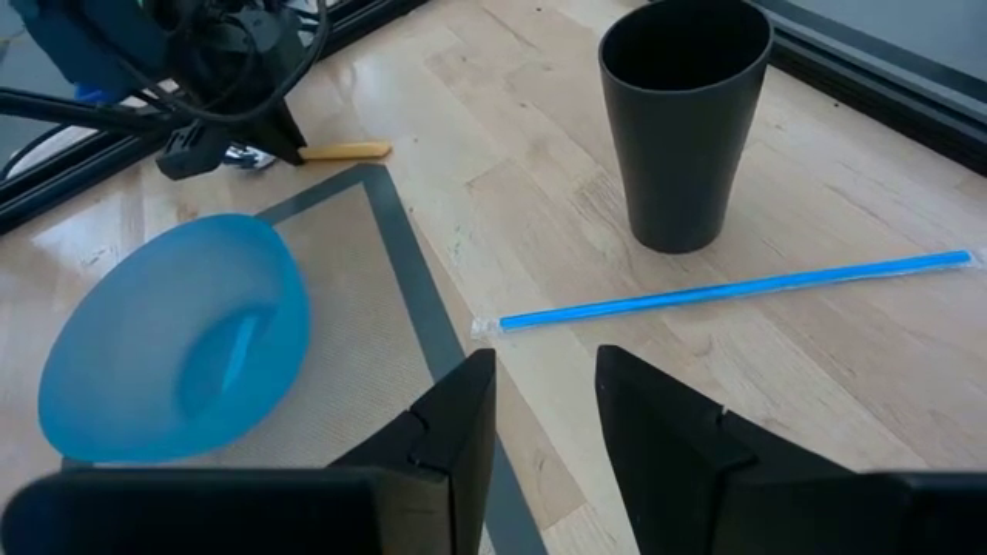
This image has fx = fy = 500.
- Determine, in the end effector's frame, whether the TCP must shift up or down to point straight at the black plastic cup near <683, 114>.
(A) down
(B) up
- (B)
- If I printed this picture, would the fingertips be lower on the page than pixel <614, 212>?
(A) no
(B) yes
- (B)
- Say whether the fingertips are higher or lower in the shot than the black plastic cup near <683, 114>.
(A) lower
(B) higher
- (A)
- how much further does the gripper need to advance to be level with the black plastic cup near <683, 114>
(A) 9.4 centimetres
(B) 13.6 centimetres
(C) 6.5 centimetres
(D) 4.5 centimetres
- (B)
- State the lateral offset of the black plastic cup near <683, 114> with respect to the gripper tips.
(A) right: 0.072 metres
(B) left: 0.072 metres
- (A)
